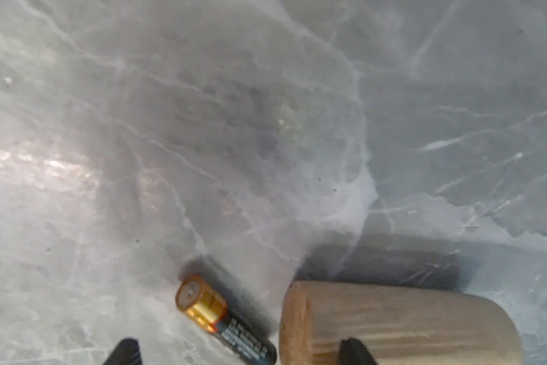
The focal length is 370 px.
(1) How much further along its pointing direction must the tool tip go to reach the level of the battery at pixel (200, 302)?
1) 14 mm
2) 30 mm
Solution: 1
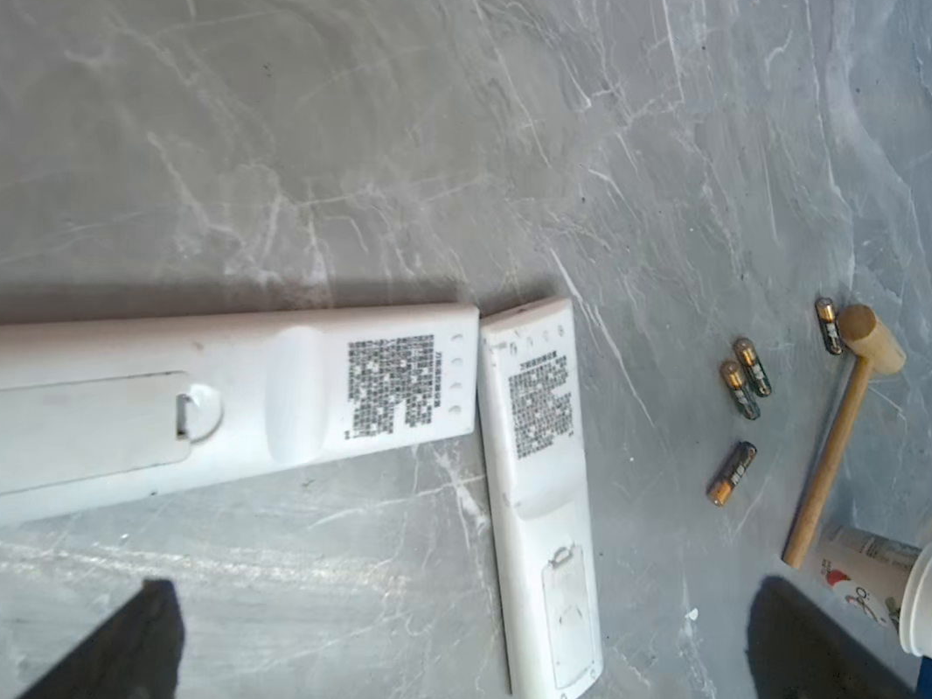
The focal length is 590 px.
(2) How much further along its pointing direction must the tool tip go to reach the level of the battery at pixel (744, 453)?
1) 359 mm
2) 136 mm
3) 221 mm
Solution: 3
